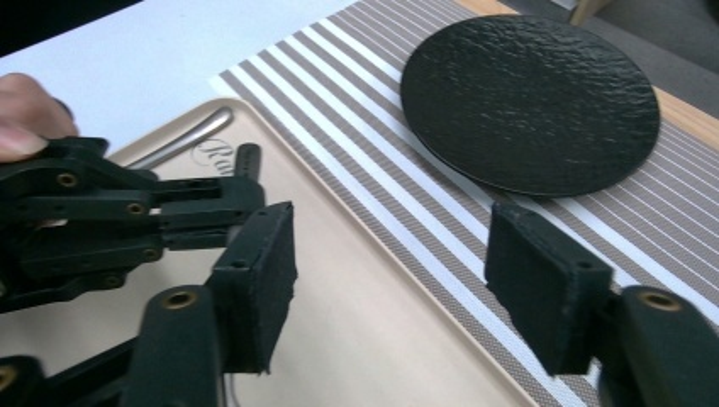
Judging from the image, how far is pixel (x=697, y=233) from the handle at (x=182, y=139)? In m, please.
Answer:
I'd say 0.407 m.
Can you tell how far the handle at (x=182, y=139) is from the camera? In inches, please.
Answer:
Somewhere near 12.5 in.
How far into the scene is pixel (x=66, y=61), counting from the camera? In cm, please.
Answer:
Roughly 38.6 cm from the viewpoint.
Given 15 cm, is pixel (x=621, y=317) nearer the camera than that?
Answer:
Yes
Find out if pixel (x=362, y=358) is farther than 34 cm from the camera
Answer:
No
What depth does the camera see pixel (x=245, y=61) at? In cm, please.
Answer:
Maybe 37.4 cm.
